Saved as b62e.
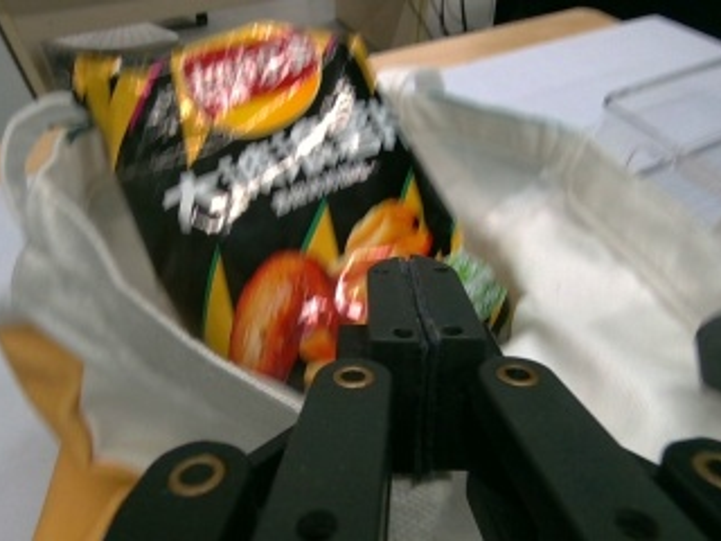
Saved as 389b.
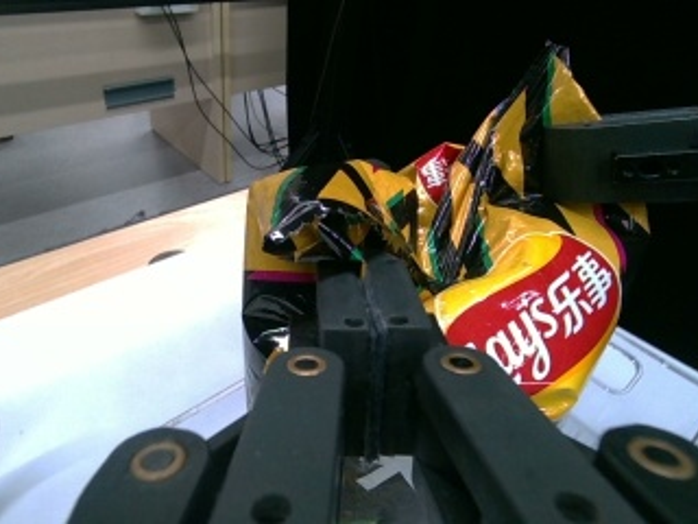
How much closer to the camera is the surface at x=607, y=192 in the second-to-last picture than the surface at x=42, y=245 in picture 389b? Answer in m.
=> 1.067
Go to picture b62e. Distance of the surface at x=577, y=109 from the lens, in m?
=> 0.439
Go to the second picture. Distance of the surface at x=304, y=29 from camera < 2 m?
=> Yep
